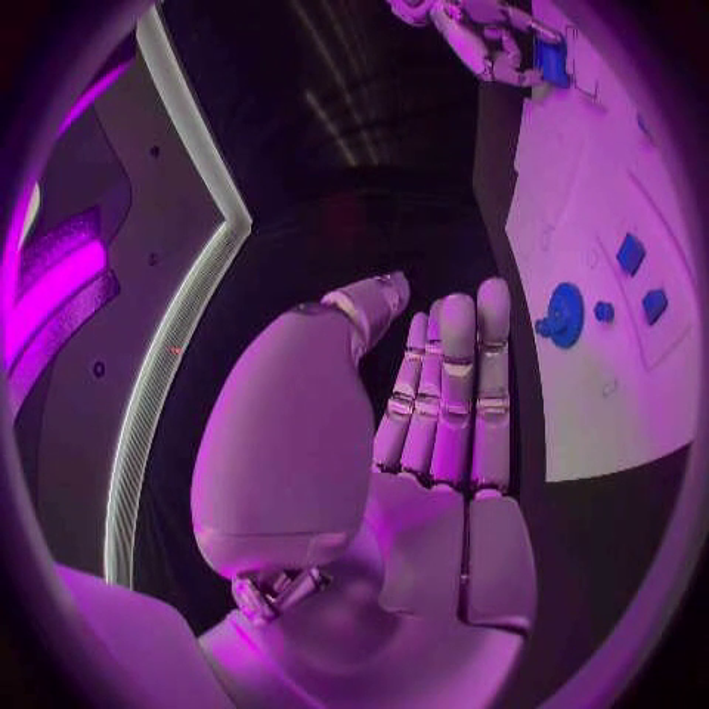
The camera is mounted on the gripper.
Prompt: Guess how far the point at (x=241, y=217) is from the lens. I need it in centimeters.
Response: 144.0 cm

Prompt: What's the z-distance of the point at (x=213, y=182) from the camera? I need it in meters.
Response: 1.235 m

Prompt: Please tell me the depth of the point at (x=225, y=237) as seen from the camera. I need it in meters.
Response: 1.313 m

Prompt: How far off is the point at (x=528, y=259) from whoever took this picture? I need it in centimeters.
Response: 25.4 cm

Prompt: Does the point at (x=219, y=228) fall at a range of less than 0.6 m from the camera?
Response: No

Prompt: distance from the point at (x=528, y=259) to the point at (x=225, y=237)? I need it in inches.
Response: 72.2 in

